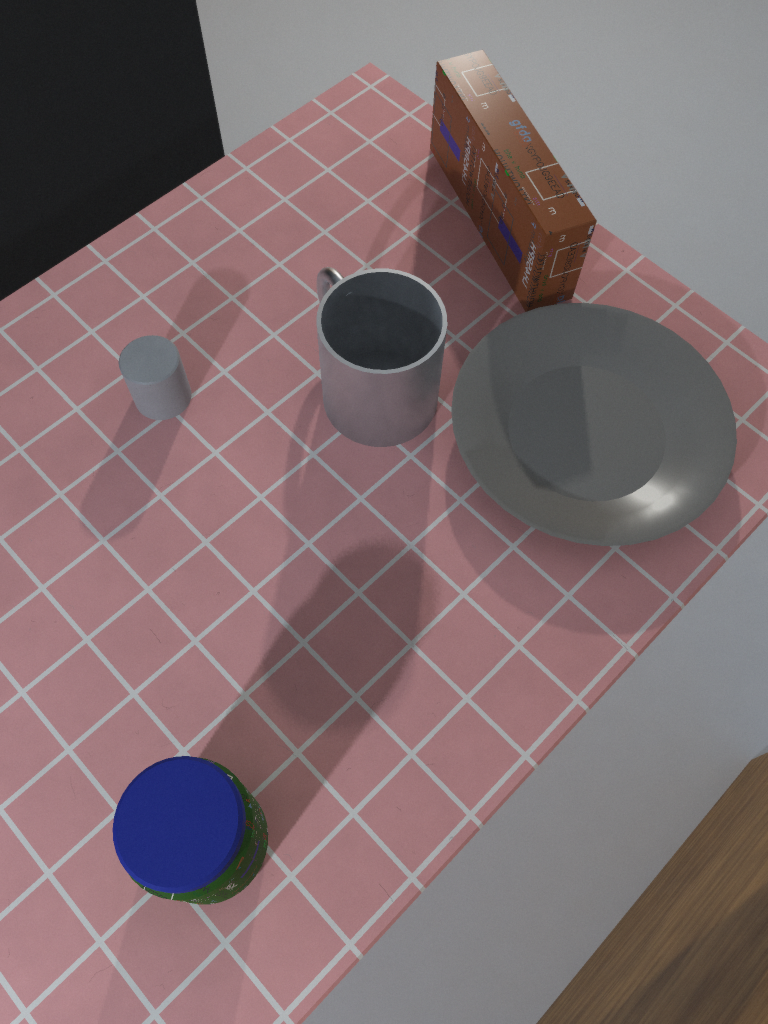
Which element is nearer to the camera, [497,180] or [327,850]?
[327,850]

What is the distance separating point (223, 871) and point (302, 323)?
1.335ft

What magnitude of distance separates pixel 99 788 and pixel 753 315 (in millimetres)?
1370

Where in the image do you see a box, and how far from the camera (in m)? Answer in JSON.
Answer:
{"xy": [509, 181], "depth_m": 0.629}

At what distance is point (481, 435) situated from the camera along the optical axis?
0.61m

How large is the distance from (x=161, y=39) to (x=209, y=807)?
0.89 m

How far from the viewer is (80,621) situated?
56.6 cm

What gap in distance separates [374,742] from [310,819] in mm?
58

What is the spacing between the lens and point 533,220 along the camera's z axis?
24.14 inches

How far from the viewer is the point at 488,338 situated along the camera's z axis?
2.095ft

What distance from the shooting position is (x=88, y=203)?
1.06 metres

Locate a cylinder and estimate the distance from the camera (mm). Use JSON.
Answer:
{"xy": [155, 377], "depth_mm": 592}

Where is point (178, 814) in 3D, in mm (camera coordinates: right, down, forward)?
(-99, 146, 421)

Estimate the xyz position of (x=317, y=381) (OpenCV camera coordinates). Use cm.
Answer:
(-4.9, -9.7, 64.9)

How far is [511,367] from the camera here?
0.64 meters

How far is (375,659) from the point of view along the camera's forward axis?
0.56 metres

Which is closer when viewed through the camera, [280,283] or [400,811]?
[400,811]

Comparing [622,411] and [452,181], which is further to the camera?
[452,181]

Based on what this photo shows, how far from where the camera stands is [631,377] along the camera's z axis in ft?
2.13
